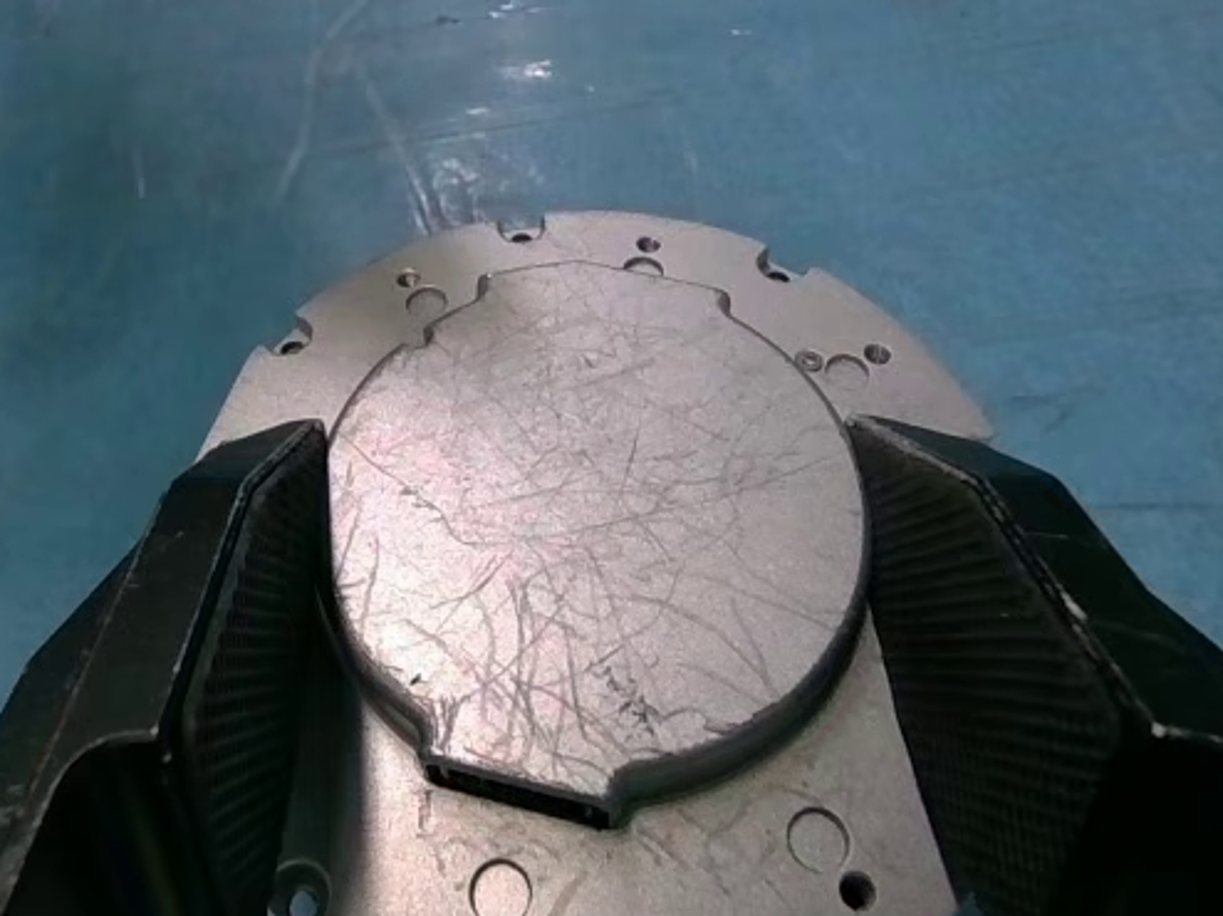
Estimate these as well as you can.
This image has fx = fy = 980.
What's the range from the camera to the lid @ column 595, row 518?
About 9.3 centimeters.
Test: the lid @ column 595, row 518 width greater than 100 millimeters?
No.
